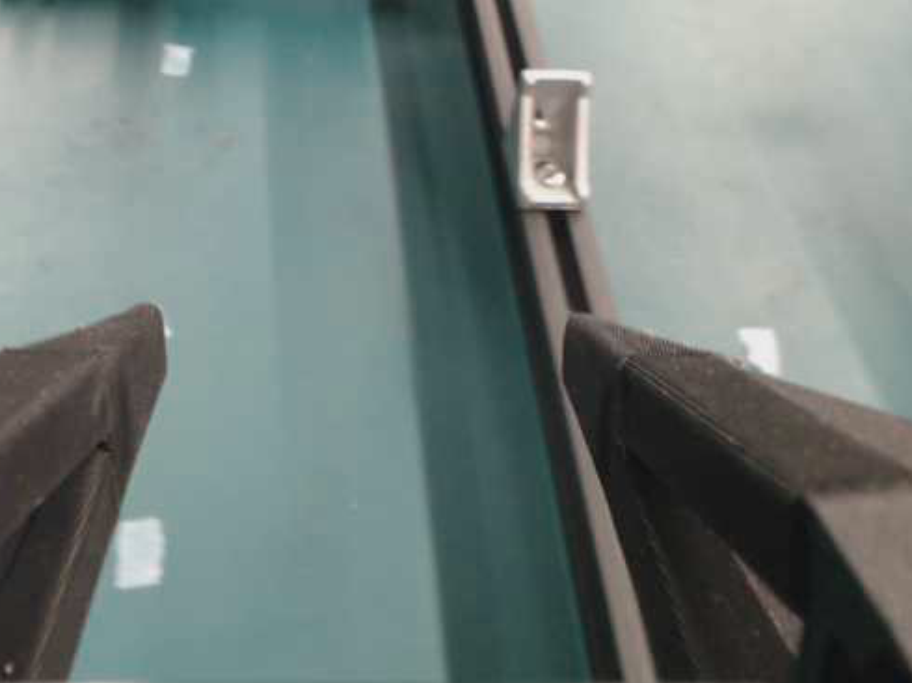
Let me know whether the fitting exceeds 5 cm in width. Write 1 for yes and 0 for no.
0

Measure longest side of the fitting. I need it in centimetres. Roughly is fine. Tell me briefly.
Looks like 4 cm.

